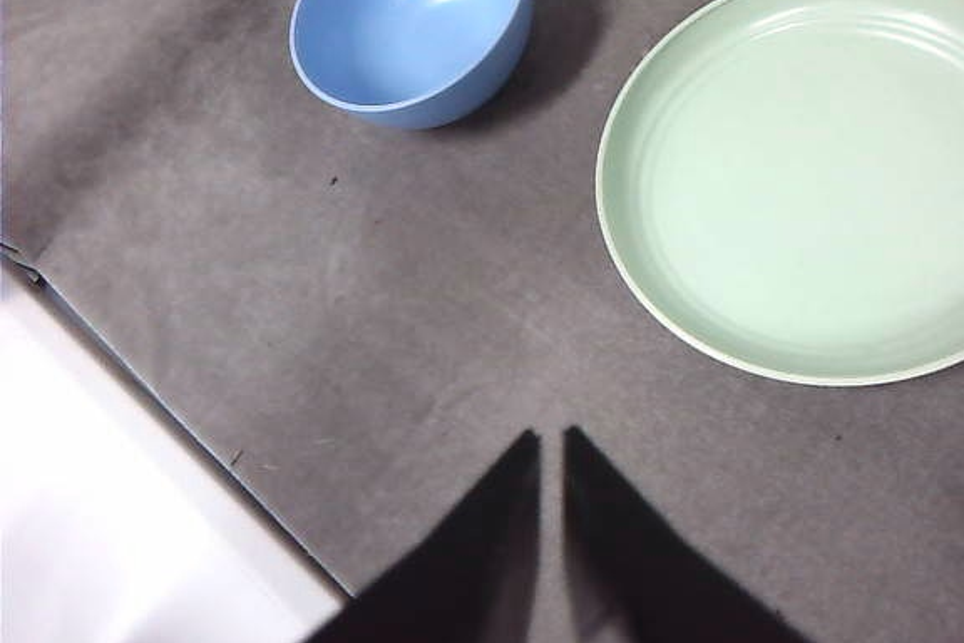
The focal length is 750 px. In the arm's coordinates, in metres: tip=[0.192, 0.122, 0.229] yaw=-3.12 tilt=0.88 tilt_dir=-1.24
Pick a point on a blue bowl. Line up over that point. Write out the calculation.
Blue bowl: at (410, 19)
Where the gripper would land: (724, 566)
Offset right in the picture ~ -0.150 m
Offset up in the picture ~ 0.302 m
Picture right, in the arm's axes = (cos(yaw), sin(yaw)) = (cos(-3.12), sin(-3.12)) = (-1.000, -0.022)
Picture up, in the arm's axes = (-sin(yaw), cos(yaw)) = (0.022, -1.000)
Move = offset right * picture right + offset up * picture up = -0.150 * (-1.000, -0.022) + 0.302 * (0.022, -1.000) = (0.157, -0.299) m
Target = tip + move = (0.192, 0.122) + (0.157, -0.299) = (0.349, -0.177) m
Length of the move = sqrt(0.157**2 + (-0.299)**2) = 0.338 m
Lined up to begin with (within 0.02 m)? 0.338 >= 0.02, so no
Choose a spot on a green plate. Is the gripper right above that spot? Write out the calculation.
Green plate: at (834, 173)
Where the gripper would land: (724, 566)
Offset right in the picture ~ 0.066 m
Offset up in the picture ~ 0.164 m
Picture right, in the arm's axes = (cos(yaw), sin(yaw)) = (cos(-3.12), sin(-3.12)) = (-1.000, -0.022)
Picture up, in the arm's axes = (-sin(yaw), cos(yaw)) = (0.022, -1.000)
Move = offset right * picture right + offset up * picture up = 0.066 * (-1.000, -0.022) + 0.164 * (0.022, -1.000) = (-0.062, -0.165) m
Target = tip + move = (0.192, 0.122) + (-0.062, -0.165) = (0.130, -0.043) m
Length of the move = sqrt((-0.062)**2 + (-0.165)**2) = 0.176 m
Lined up (within 0.02 m)? 0.176 >= 0.02, so no
